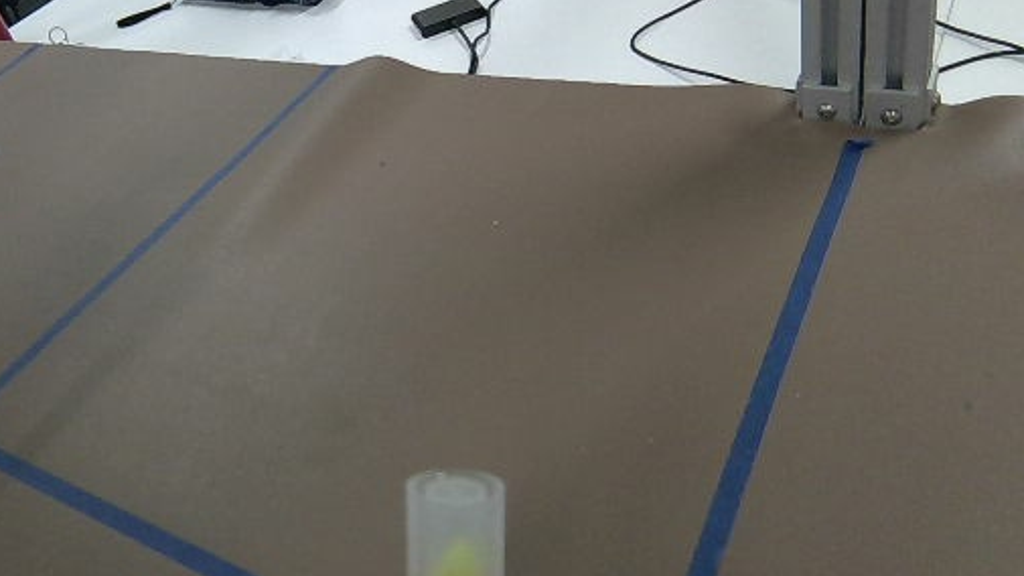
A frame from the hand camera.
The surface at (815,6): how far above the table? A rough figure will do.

8 cm

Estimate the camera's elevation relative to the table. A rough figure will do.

34 cm

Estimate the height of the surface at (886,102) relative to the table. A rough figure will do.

2 cm

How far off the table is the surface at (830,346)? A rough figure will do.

0 cm

